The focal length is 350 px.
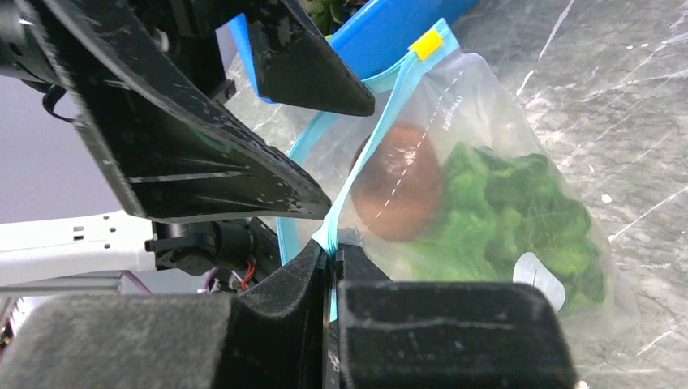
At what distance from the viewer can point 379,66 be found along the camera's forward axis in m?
0.42

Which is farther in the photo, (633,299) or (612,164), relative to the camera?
(612,164)

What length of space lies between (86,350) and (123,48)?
0.343 feet

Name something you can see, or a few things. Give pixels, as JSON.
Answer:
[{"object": "teal zipper", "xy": [394, 106]}]

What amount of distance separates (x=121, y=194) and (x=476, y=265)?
6.40 inches

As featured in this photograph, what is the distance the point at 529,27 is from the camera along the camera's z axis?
14.80 inches

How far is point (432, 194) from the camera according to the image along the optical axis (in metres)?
0.16

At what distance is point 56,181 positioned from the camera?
1.855 feet

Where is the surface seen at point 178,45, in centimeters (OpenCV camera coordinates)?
(-8.4, -7.2, 17.0)

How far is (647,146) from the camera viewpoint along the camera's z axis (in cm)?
29.9

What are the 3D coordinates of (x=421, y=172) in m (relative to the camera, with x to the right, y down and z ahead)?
(0.032, -0.009, 0.158)

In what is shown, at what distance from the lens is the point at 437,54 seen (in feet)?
0.54

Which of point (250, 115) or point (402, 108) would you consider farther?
point (250, 115)

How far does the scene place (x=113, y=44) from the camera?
0.336 feet

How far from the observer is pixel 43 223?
0.35 metres

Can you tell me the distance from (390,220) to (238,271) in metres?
0.41

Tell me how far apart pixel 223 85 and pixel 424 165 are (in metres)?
0.13

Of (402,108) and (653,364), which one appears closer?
(402,108)
